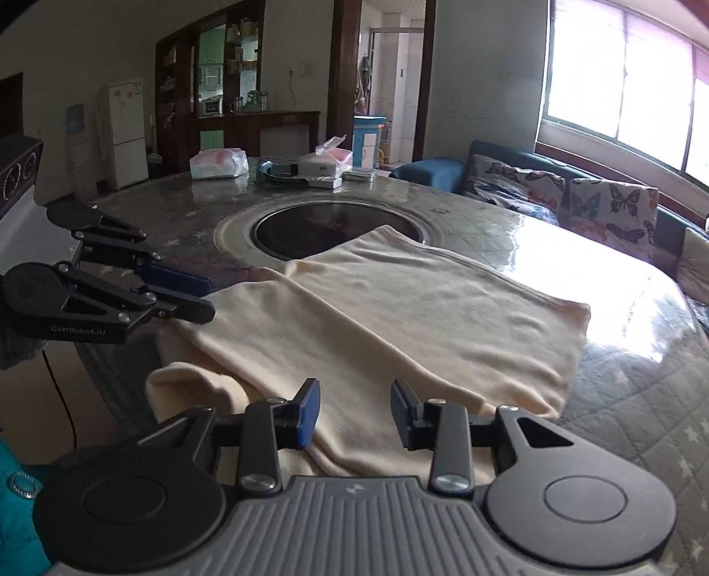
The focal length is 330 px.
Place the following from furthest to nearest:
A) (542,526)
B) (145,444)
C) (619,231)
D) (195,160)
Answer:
(619,231) > (195,160) > (145,444) > (542,526)

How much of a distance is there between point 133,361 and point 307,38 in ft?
9.67

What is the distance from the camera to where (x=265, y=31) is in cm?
215.6

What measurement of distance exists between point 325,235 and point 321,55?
8.484ft

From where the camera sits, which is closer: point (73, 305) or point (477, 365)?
point (73, 305)

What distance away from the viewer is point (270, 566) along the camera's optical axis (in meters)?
0.04

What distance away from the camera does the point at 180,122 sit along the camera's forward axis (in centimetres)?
330.6

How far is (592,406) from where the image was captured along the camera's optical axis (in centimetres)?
20.0

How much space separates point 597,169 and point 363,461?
8.646 ft

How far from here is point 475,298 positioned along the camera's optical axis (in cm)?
30.4

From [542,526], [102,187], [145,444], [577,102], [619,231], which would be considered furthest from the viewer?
[102,187]

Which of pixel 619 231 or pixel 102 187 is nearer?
pixel 619 231

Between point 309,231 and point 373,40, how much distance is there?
442.9cm

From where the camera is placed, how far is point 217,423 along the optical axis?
8.4cm

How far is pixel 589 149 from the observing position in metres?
1.90

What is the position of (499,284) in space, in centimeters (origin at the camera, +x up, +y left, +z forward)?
(2.3, -15.4, 32.9)

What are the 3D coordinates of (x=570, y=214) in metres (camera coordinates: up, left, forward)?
(0.542, -1.262, 1.582)

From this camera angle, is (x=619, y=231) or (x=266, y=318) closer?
(x=266, y=318)

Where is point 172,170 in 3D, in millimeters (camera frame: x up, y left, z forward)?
(1778, 2394, 3572)

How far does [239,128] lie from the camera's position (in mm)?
2313

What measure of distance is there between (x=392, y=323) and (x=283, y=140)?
106.12 inches

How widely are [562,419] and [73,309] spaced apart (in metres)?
0.33

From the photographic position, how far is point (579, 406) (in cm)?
20.0
